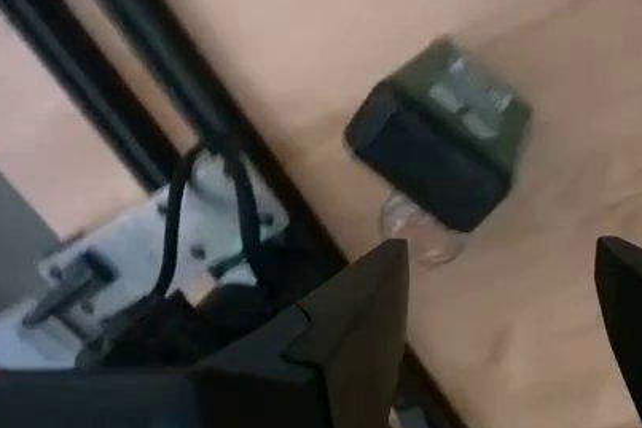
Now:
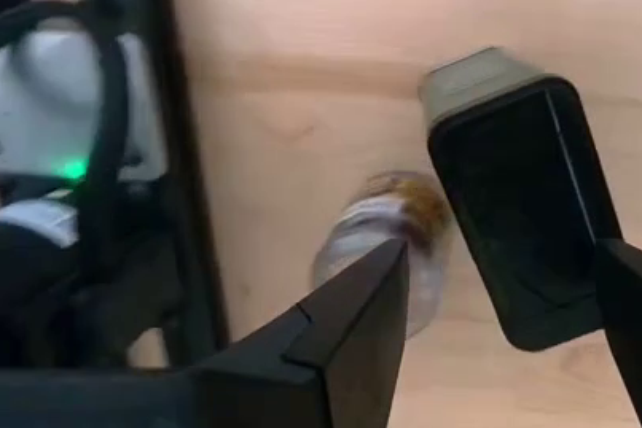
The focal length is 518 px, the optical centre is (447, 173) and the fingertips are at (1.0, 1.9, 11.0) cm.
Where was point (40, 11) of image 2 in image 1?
[192, 155]
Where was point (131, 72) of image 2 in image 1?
[246, 169]
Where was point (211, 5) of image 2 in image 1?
[268, 109]
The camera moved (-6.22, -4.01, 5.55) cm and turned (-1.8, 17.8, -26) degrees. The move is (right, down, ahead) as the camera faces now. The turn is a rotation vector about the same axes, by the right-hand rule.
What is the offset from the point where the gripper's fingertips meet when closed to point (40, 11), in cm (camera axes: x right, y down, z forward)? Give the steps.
In image 1: (192, 155)
Lens distortion: small
With the camera's turn undone = (192, 155) rotated by (1.8, -17.8, 26) degrees = (1, -46)
Shift in y = -46 - 11 = -57 px
Pixels from centre = -46 - 173 = -219 px
Depth = (focal length * move down - pixels from centre * move ahead) / shift = (518 * (-4.01) - (-219) * 5.55) / (-57) = (-2077.18 - (-1215.45)) / (-57) = -861.73 / (-57) = 15.1 cm
Right of the camera ~ -12.0 cm
Down from the camera ~ -4.8 cm
From the fingertips = (right, down, depth) - fingertips = (-12.0, -4.8, 15.1) - (1.0, 1.9, 11.0) = (-13.0, -6.7, 4.1) cm
Would the fingertips close on that exact spot? no
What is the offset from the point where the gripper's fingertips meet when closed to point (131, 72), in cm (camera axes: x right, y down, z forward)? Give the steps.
In image 1: (246, 169)
Lens distortion: small
With the camera's turn undone = (246, 169) rotated by (1.8, -17.8, 26) degrees = (65, 5)
Shift in y = 5 - 72 = -67 px
Pixels from centre = 5 - 173 = -168 px
Depth = (focal length * move down - pixels from centre * move ahead) / shift = (518 * (-4.01) - (-168) * 5.55) / (-67) = (-2077.18 - (-932.4)) / (-67) = -1144.78 / (-67) = 17.1 cm
Right of the camera = (x - centre x) * depth / focal length = (131 - 447) * 17.1 / 518 = -10.4 cm
Down from the camera = (y - centre y) * depth / focal length = (72 - 173) * 17.1 / 518 = -3.3 cm
From the fingertips = (right, down, depth) - fingertips = (-10.4, -3.3, 17.1) - (1.0, 1.9, 11.0) = (-11.4, -5.2, 6.1) cm
Would the fingertips close on that exact spot? no
